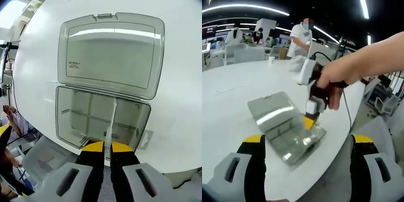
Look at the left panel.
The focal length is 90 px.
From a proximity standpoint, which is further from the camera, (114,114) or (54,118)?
(54,118)

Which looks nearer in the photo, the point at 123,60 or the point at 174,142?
the point at 123,60

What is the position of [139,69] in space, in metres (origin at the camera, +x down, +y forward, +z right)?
(-0.043, 0.106, 0.052)

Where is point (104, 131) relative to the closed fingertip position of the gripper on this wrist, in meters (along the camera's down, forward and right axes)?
(0.010, 0.057, -0.009)

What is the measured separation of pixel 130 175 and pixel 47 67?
295mm

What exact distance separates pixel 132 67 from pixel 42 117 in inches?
11.86

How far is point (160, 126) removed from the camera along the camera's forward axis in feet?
0.472

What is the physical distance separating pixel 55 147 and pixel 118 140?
22.2 cm

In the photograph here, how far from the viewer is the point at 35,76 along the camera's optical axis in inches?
9.73

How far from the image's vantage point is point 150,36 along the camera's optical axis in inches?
3.10

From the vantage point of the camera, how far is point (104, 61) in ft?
0.397

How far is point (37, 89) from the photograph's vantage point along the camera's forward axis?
24.8 centimetres

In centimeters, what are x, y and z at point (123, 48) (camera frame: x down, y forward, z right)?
(-7.2, 10.2, 3.0)

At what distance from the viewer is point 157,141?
148mm

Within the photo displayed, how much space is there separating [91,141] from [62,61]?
17.4 cm

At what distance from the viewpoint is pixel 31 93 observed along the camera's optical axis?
0.266m

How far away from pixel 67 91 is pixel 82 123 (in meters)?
0.080

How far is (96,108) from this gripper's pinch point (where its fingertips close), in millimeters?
73

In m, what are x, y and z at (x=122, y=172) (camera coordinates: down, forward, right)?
(0.054, 0.049, 0.016)

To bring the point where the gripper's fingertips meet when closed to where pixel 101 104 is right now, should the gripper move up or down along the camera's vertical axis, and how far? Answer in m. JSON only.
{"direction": "up", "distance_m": 0.051}

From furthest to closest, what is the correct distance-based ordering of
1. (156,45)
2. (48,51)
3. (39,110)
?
1. (39,110)
2. (48,51)
3. (156,45)

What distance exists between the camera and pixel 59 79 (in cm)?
15.0

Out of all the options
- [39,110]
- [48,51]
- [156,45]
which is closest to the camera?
[156,45]

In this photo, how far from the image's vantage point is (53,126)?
9.43 inches

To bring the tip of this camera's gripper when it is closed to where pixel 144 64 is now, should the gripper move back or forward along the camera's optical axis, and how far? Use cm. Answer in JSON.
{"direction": "back", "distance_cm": 2.5}

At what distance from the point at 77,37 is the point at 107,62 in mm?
69

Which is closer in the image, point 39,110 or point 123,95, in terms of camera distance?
point 123,95
